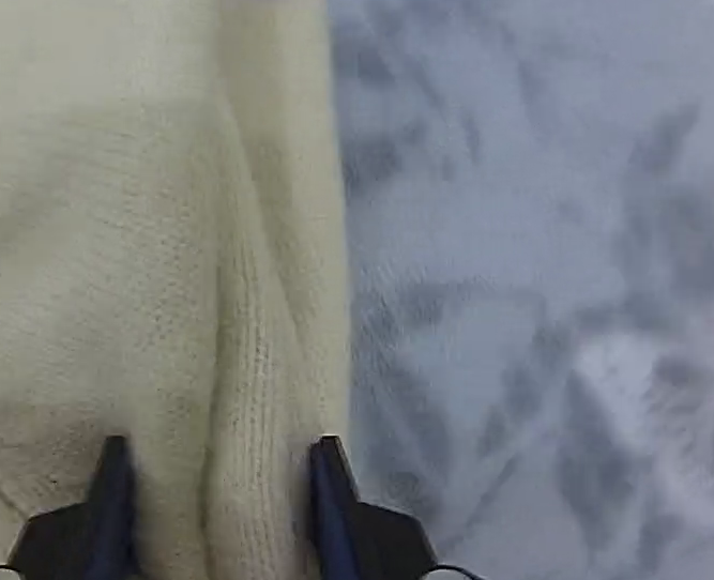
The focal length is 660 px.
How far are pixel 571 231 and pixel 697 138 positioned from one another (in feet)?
0.157

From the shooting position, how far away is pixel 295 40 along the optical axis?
0.153 m

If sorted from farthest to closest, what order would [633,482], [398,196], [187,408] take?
[398,196] → [633,482] → [187,408]

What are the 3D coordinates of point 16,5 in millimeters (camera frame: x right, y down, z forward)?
(-64, -57, 109)

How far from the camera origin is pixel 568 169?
0.153 meters

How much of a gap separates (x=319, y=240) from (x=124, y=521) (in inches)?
2.69

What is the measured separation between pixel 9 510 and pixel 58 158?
6.2 cm

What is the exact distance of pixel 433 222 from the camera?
0.493 feet

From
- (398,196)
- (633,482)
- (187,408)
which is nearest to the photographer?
(187,408)

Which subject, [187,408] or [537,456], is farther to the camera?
[537,456]

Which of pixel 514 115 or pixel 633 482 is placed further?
pixel 514 115

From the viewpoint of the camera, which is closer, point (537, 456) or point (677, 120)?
point (537, 456)

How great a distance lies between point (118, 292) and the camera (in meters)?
0.102

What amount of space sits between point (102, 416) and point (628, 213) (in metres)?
0.123

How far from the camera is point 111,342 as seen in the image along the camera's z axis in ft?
0.331

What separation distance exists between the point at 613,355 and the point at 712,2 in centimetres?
11.6

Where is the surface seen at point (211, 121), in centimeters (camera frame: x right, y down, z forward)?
(-2.5, -2.9, 11.1)

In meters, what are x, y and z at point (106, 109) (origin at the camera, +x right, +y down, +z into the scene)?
(-0.042, -0.031, 0.105)

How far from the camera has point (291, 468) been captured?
0.346 feet

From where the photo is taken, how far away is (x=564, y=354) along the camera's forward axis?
0.459 feet

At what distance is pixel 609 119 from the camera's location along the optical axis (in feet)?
0.512

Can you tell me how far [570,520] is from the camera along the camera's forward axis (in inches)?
5.06

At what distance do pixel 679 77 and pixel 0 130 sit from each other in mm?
164
